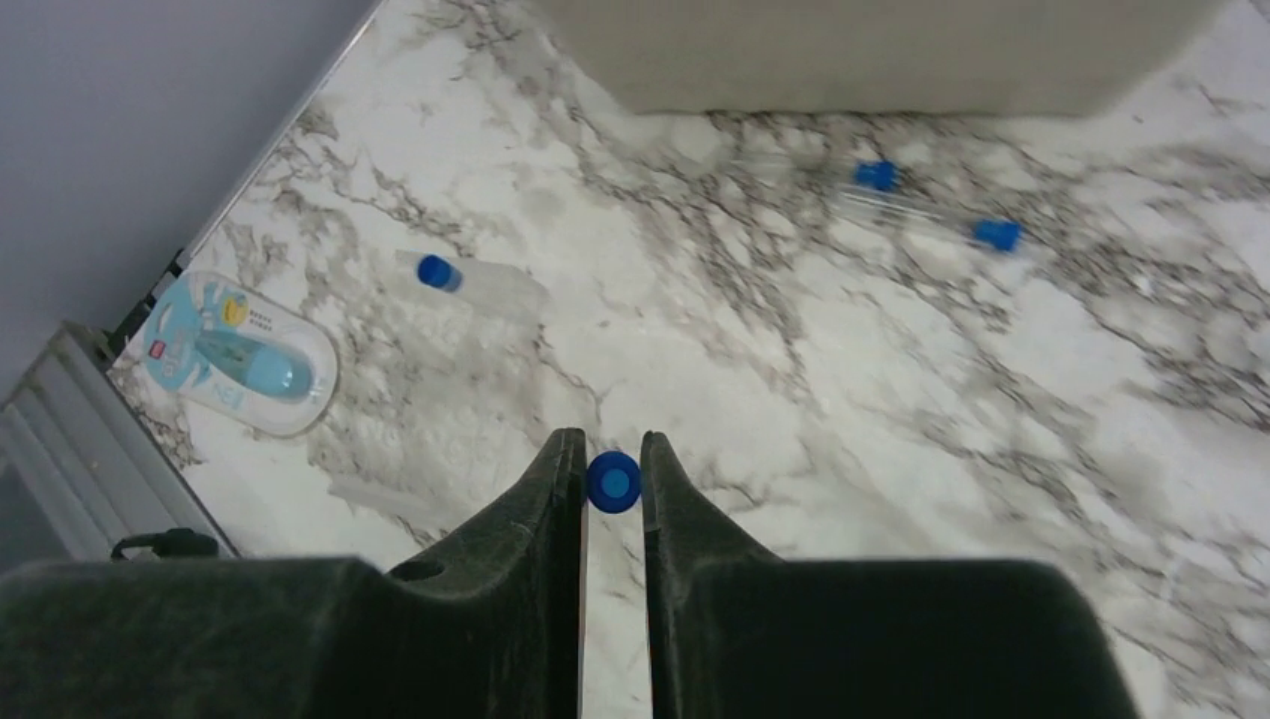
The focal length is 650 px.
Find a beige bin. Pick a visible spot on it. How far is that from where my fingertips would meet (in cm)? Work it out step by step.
Where the fingertips would meet: at (615, 446), depth ≈ 14.9 cm
Beige bin: at (809, 56), depth ≈ 26.7 cm
Forward = object depth - fingertip depth = 26.7 - 14.9 = 11.8 cm
Right of the fingertips ≈ 7.6 cm
Down from the fingertips ≈ -14.6 cm
Distance = sqrt(forward^2 + right^2 + down^2) = sqrt(11.8^2 + 7.6^2 + (-14.6)^2) = 20.3 cm
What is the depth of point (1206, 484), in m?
0.252
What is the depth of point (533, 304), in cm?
35.4
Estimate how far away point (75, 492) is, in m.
0.431
